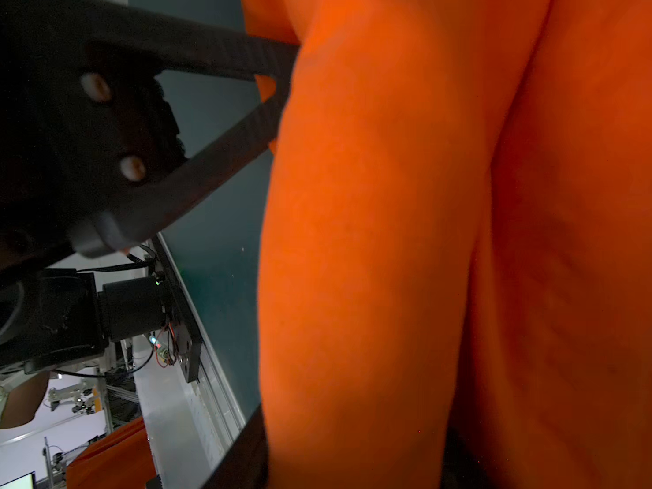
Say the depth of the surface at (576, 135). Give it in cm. 5.9 cm
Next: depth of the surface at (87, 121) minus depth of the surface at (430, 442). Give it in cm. 2.1 cm
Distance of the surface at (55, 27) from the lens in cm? 7.7 cm
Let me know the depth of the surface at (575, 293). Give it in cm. 6.6 cm
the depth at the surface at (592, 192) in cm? 5.9 cm
